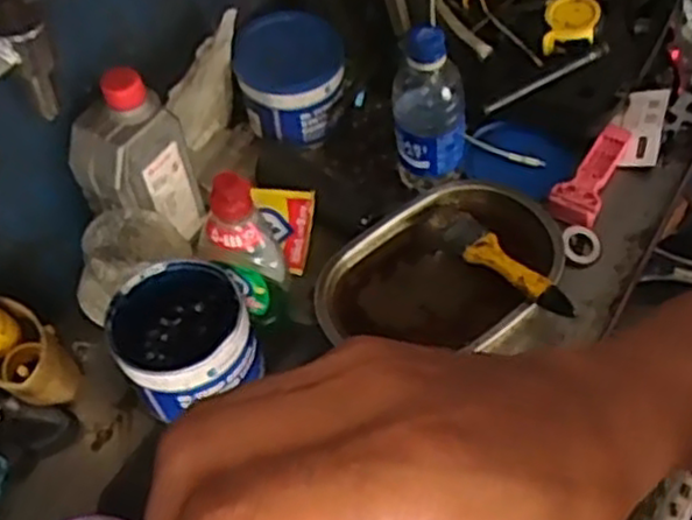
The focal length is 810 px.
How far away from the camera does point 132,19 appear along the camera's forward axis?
0.679 m

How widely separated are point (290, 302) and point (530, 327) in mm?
209

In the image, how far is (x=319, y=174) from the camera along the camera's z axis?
31.17 inches

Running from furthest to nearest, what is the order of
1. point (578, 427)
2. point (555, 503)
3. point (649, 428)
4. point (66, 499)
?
point (66, 499), point (649, 428), point (578, 427), point (555, 503)

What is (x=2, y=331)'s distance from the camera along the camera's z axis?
2.005 ft

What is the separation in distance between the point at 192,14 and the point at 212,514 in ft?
2.105

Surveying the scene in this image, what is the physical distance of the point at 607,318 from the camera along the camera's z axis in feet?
2.226

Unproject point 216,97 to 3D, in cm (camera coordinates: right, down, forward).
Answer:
(-12.1, -15.2, 79.1)

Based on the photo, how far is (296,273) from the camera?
2.470 ft

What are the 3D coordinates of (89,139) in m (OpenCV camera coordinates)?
(-0.193, -0.090, 0.636)

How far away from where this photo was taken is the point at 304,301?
722mm

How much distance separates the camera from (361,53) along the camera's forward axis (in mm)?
832

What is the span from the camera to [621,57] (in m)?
0.788

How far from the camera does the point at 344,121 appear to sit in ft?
2.747

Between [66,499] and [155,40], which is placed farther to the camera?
[155,40]

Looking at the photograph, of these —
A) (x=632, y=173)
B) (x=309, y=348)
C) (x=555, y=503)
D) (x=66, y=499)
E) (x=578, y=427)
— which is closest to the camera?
(x=555, y=503)

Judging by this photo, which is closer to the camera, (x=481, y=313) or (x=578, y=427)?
(x=578, y=427)

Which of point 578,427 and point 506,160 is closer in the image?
point 578,427

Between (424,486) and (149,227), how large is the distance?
0.538 meters

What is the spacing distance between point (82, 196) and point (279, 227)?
0.173 m

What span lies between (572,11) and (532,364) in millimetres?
636

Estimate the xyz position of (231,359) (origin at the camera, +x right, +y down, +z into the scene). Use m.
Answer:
(-0.083, 0.074, 0.598)

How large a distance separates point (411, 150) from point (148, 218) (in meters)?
0.235
